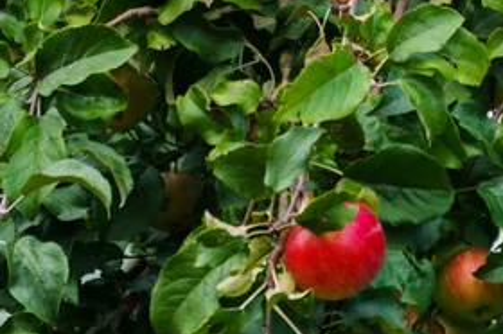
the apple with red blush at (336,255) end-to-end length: 0.07 m.
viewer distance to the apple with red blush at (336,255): 1.63 m.
